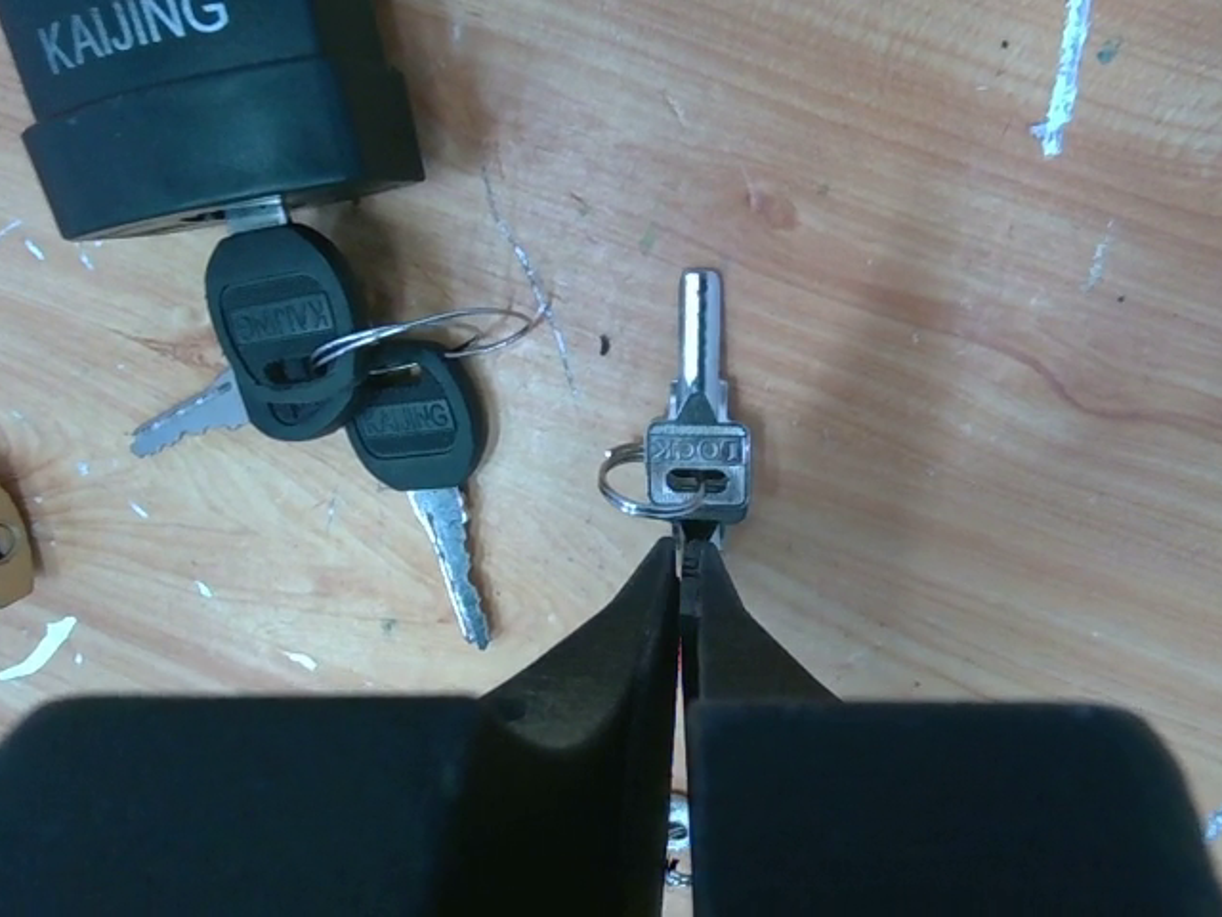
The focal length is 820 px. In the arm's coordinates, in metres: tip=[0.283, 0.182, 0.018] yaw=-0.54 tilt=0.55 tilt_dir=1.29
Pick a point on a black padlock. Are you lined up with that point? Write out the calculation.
Black padlock: pixel (212, 106)
Going straight down, the gripper lands at: (693, 547)
Gap right in the picture ≈ -0.059 m
Gap up in the picture ≈ 0.077 m
Picture right, in the arm's axes = (cos(yaw), sin(yaw)) = (cos(-0.54), sin(-0.54)) = (0.858, -0.514)
Picture up, in the arm's axes = (-sin(yaw), cos(yaw)) = (0.514, 0.858)
Move = gap right × picture right + gap up × picture up = -0.059 × (0.858, -0.514) + 0.077 × (0.514, 0.858) = (-0.011, 0.096) m
Goal = tip + move = (0.283, 0.182) + (-0.011, 0.096) = (0.272, 0.278) m
Length of the move = √((-0.011)² + 0.096²) = 0.097 m
Lined up (within 0.02 m)? 0.097 ≥ 0.02, so no
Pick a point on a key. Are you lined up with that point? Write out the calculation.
Key: pixel (695, 444)
Going straight down, the gripper lands at: (693, 547)
Gap right in the picture ≈ 0.002 m
Gap up in the picture ≈ 0.023 m
Picture right, in the arm's axes = (cos(yaw), sin(yaw)) = (cos(-0.54), sin(-0.54)) = (0.858, -0.514)
Picture up, in the arm's axes = (-sin(yaw), cos(yaw)) = (0.514, 0.858)
Move = gap right × picture right + gap up × picture up = 0.002 × (0.858, -0.514) + 0.023 × (0.514, 0.858) = (0.014, 0.019) m
Goal = tip + move = (0.283, 0.182) + (0.014, 0.019) = (0.297, 0.201) m
Length of the move = √(0.014² + 0.019²) = 0.024 m
Lined up (within 0.02 m)? 0.024 ≥ 0.02, so no
